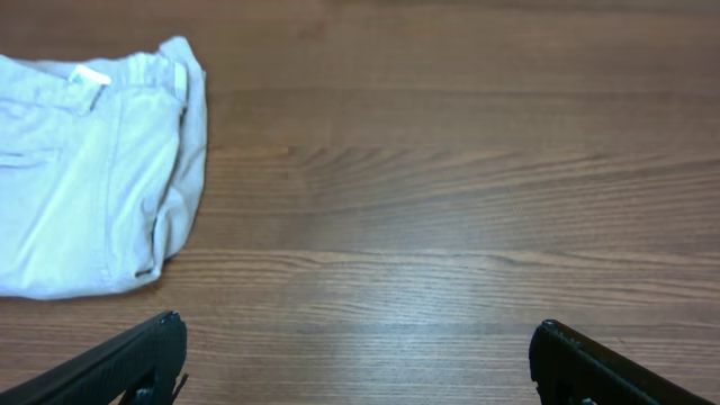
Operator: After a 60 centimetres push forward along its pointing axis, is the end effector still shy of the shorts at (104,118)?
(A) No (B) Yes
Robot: A
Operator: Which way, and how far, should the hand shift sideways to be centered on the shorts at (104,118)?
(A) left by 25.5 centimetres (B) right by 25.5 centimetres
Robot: A
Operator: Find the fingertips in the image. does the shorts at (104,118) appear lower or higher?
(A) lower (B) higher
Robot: B
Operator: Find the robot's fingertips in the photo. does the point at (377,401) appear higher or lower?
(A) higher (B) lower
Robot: B
